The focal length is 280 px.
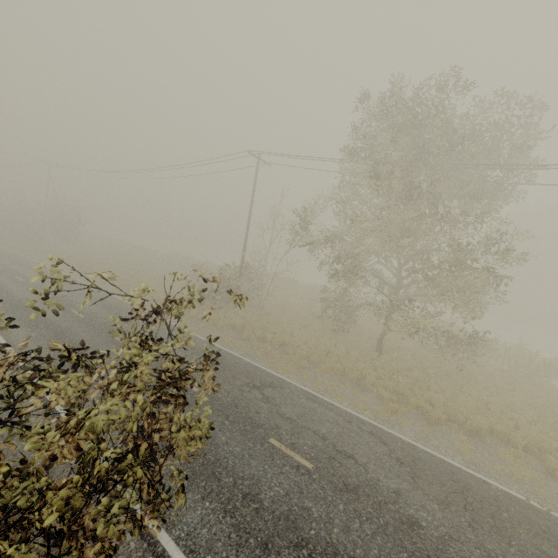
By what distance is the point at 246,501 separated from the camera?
663 cm

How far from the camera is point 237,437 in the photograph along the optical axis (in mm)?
8570

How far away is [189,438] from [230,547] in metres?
3.85

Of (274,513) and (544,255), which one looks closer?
(274,513)

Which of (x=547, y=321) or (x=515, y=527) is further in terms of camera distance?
(x=547, y=321)

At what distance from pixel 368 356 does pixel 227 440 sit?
33.4 feet

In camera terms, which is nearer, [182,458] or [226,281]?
[182,458]

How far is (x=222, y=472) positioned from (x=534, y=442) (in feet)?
37.3

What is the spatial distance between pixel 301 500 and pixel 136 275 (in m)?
27.2

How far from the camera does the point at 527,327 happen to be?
3372 centimetres

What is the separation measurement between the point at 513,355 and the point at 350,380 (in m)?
13.3

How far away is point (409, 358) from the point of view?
1714 cm

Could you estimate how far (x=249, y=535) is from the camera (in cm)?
593

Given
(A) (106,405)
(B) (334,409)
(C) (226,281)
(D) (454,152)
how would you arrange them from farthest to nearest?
(C) (226,281)
(D) (454,152)
(B) (334,409)
(A) (106,405)

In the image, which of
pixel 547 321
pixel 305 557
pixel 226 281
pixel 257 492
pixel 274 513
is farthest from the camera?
pixel 547 321

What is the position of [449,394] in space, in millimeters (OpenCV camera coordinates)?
(8233, 5580, 13477)

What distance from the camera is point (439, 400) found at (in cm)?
1244

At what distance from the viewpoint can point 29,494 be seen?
3330mm

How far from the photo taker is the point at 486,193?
47.4 ft

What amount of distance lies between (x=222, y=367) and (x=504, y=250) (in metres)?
12.6

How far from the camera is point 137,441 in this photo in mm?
3428
